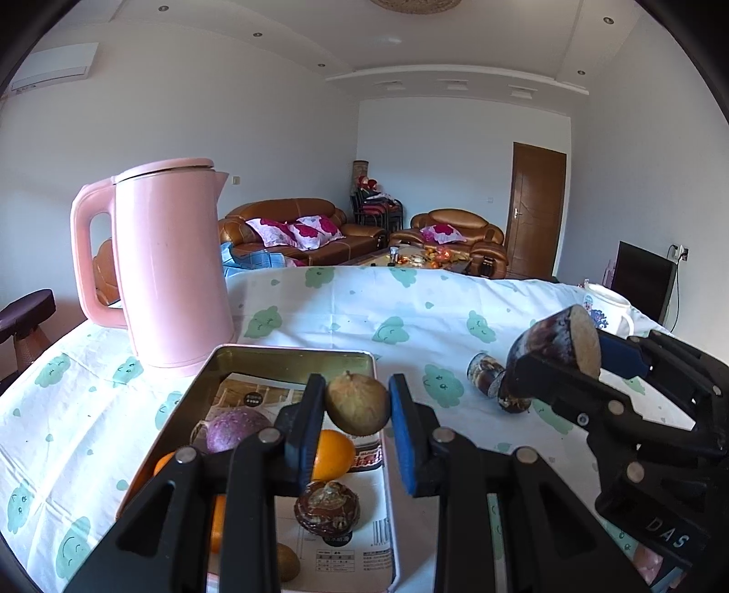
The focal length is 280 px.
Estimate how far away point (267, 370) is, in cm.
25.9
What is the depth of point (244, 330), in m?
0.362
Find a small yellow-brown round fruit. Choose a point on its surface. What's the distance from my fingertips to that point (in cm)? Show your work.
Where the fingertips would meet: at (356, 384), depth ≈ 13.1 cm
Small yellow-brown round fruit: at (355, 400), depth ≈ 10.3 cm
Forward = object depth - fingertip depth = 10.3 - 13.1 = -2.8 cm
Right of the fingertips ≈ 0.0 cm
Down from the fingertips ≈ -0.1 cm
Distance = √(forward² + right² + down²) = √((-2.8)² + 0.0² + (-0.1)²) = 2.8 cm
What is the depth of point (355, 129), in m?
4.066
